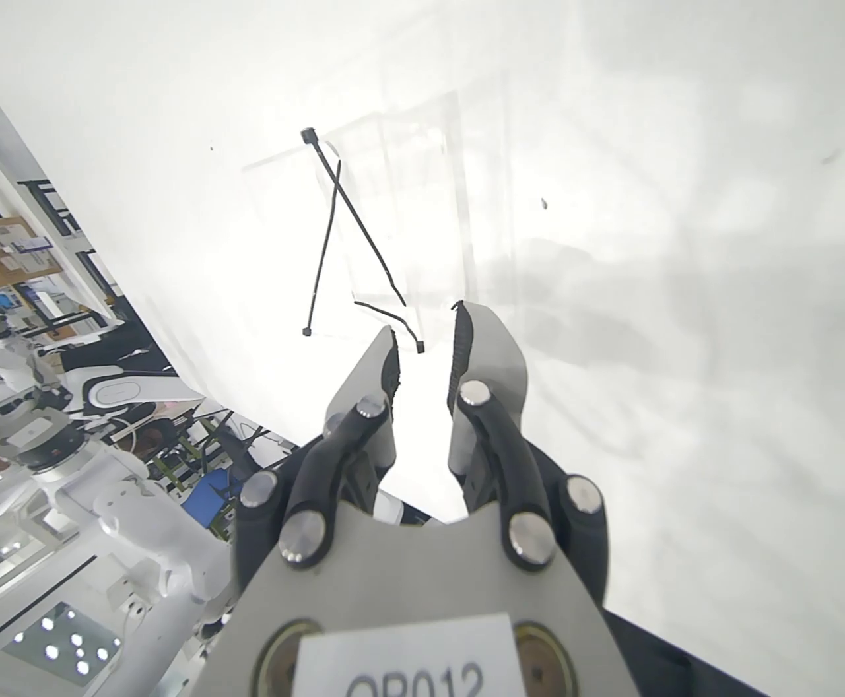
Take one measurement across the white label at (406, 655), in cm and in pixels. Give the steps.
True size ~ 3.2 cm
Opposite edges: (298, 655), (516, 655)
Size in the image = 516 - 298 = 218 px
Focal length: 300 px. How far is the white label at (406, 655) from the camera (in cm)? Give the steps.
Distance = focal length * true size / size in the image = 300 * 3.2 / 218 = 4.4 cm
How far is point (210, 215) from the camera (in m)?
0.260
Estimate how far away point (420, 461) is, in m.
0.265
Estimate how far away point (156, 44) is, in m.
0.190
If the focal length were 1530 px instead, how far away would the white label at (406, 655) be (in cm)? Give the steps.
Distance = focal length * true size / size in the image = 1530 * 3.2 / 218 = 22.5 cm
